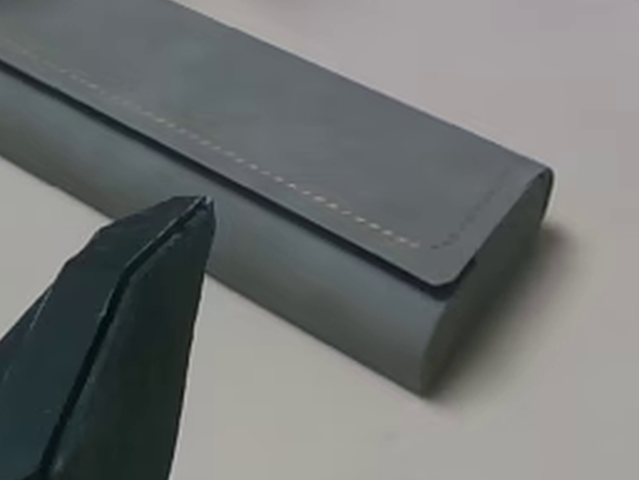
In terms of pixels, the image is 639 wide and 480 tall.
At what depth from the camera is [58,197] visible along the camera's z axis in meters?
0.242

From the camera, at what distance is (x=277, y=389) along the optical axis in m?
0.206

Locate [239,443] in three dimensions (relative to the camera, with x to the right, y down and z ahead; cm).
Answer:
(-1.5, 4.0, 19.7)

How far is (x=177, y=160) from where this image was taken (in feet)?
0.728

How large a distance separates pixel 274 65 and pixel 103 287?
0.148m

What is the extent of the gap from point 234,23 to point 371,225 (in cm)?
11.7

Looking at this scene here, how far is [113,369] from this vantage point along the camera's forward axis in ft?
0.303

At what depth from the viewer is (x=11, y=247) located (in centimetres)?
23.1

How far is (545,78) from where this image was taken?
0.914ft

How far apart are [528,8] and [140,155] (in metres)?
0.143

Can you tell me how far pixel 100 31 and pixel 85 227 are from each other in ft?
0.169

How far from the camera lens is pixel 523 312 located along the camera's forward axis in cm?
22.1

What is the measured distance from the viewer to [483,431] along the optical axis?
0.655 feet

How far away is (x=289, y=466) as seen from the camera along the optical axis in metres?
0.194

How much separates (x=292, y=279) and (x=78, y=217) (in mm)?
60

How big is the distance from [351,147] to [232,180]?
0.090 feet

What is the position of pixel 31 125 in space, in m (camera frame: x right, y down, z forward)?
(-0.071, -0.028, 0.242)

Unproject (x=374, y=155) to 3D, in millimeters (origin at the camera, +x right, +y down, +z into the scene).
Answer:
(12, -19, 216)
